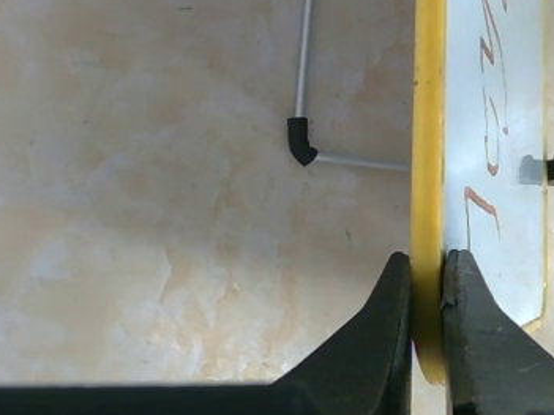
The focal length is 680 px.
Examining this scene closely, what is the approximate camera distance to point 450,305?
4.26 inches

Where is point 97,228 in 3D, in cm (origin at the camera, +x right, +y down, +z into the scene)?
(-8.0, 0.9, 33.9)

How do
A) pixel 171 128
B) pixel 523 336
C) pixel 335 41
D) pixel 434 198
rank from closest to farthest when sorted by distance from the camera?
1. pixel 523 336
2. pixel 434 198
3. pixel 171 128
4. pixel 335 41

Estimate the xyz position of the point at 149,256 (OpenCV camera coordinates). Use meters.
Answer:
(-0.058, 0.023, 0.346)

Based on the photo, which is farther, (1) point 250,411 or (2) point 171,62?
(2) point 171,62

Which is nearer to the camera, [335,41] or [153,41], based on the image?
[153,41]

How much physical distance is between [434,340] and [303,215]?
0.242 m

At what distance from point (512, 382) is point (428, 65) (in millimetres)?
79

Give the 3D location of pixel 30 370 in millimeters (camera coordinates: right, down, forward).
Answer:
(-103, 70, 329)

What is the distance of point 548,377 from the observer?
3.05 inches

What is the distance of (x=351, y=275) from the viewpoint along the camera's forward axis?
37.7 centimetres

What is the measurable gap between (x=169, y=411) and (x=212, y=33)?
1.109ft

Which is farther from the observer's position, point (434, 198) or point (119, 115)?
point (119, 115)

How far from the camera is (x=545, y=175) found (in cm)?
37.9

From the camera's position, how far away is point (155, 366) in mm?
344

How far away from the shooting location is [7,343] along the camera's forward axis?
12.84 inches

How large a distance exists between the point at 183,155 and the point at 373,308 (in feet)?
0.837

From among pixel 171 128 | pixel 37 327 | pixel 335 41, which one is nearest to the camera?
pixel 37 327

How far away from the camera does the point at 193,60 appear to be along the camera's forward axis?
1.169ft

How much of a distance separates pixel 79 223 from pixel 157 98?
0.068 meters

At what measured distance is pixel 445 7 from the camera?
13.8cm

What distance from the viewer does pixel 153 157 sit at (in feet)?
1.144

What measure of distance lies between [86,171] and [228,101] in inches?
2.94
